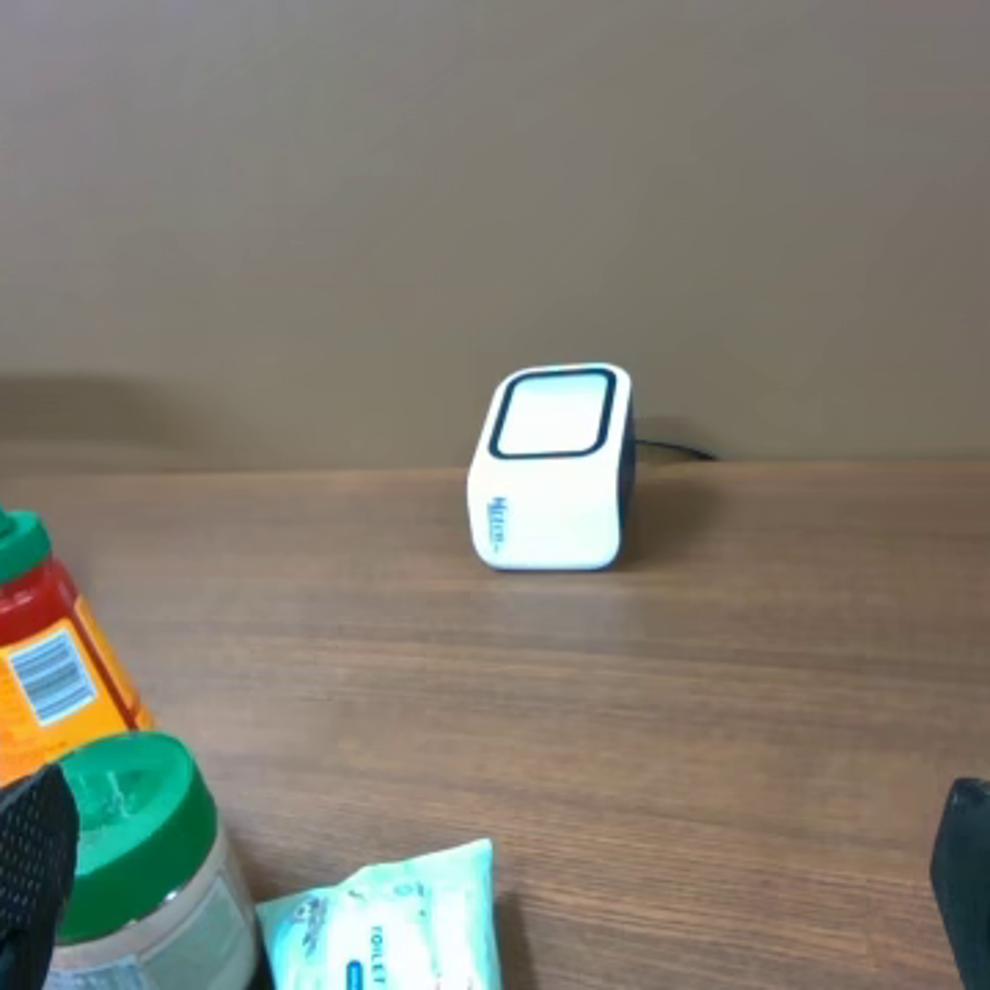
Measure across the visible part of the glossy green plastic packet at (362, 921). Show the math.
Real span ≈ 7.3 cm
Opposite edges: (263, 928), (491, 914)
Span in the image = √((491 - 263)² + (928 - 914)²) = 228 px
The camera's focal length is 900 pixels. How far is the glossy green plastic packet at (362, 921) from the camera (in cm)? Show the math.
Depth = focal length · real span / span in the image = 900 · 7.3 / 228 = 28.8 cm
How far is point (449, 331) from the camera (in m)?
0.653
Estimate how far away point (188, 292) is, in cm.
70.7
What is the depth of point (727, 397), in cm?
61.2
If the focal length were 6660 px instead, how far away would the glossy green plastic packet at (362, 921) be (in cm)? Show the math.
Depth = focal length · real span / span in the image = 6660 · 7.3 / 228 = 213.2 cm
